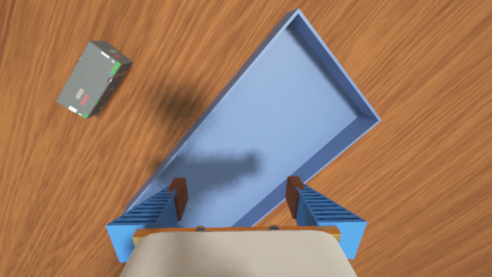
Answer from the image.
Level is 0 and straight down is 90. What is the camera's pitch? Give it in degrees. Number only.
62
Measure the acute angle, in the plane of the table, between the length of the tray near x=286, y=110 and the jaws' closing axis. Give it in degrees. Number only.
48
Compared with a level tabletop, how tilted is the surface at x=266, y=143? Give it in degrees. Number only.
0
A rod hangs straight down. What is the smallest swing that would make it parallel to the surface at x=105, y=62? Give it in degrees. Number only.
90
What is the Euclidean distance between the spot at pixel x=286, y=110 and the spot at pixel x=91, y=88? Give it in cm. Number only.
18.2
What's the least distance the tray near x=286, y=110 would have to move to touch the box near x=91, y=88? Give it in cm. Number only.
7.7
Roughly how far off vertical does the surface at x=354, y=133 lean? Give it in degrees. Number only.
1
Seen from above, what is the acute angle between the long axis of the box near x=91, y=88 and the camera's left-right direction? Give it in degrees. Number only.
46
